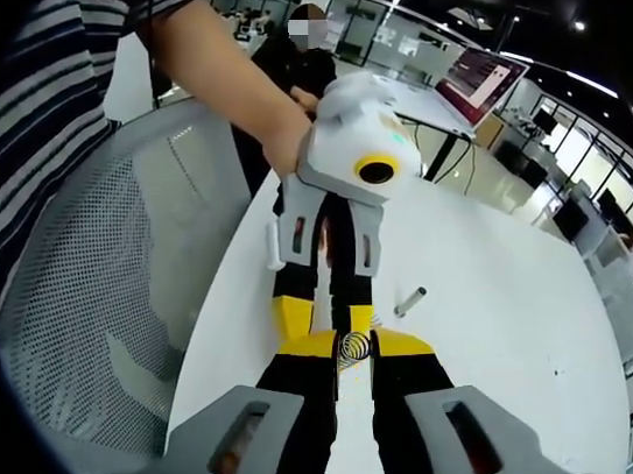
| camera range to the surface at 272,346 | 0.236 metres |
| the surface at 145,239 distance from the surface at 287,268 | 0.167 metres |
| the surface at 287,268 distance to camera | 0.157 metres |
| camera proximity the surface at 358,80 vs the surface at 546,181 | The surface at 358,80 |
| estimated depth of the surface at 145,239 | 0.209 metres |
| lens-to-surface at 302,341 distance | 0.097 metres |
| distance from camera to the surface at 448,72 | 0.609 metres |
